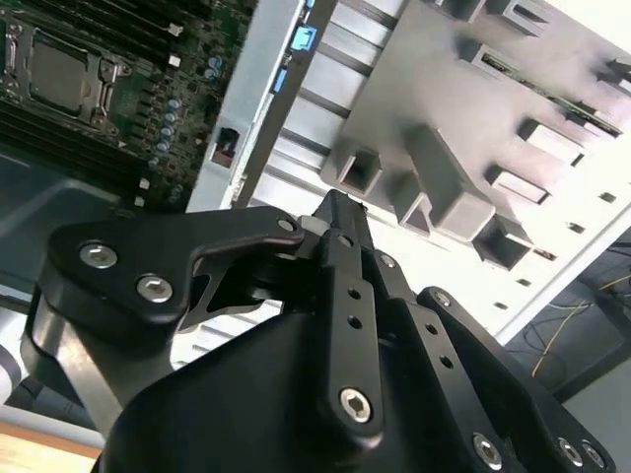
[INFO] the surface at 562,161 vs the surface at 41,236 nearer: the surface at 41,236
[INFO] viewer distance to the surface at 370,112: 338 mm
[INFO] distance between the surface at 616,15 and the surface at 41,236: 475 mm
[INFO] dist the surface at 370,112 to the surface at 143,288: 299 mm
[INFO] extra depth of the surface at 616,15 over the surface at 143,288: 223 mm
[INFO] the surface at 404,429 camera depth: 73 mm
